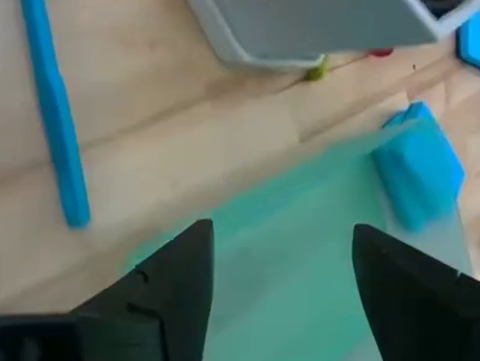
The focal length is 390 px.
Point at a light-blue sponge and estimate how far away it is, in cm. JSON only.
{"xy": [419, 166], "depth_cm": 34.5}
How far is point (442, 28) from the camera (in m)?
0.170
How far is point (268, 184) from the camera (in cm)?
28.2
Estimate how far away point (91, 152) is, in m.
0.212
